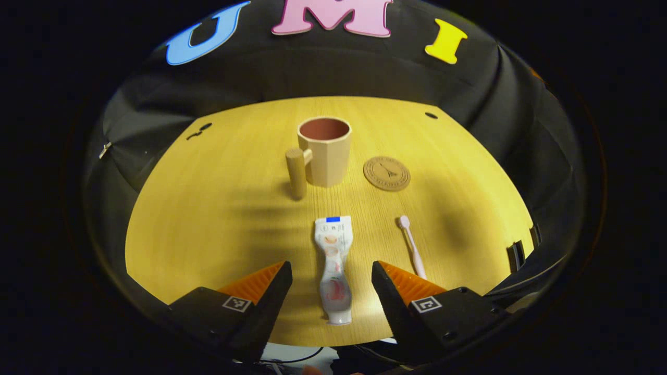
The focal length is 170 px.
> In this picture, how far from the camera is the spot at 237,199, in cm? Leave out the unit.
26.1
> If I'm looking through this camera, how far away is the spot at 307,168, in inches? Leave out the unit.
9.8
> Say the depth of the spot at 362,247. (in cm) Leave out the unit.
21.4
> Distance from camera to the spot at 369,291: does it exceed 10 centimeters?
Yes
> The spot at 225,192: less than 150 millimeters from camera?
No
